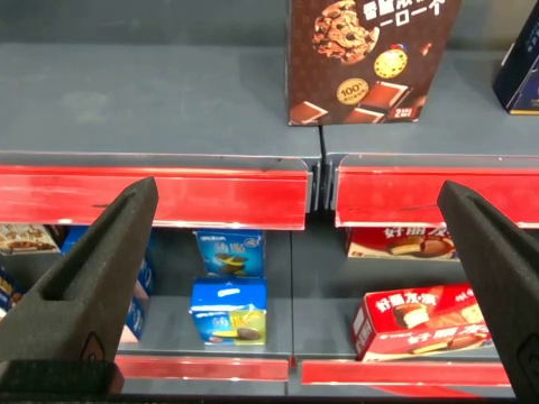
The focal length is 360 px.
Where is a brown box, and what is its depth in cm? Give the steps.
Position in the image: (367, 44)
Opposite edges: (289, 62), (438, 62)
Apparent span = 438 − 289 = 149 px
Real span ≈ 9.6 cm
Distance from the camera = focal length × real span ÷ apparent span = 360 × 9.6 ÷ 149 = 23.2 cm
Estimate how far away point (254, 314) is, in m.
0.496
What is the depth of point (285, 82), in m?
0.259
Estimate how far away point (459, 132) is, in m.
0.256
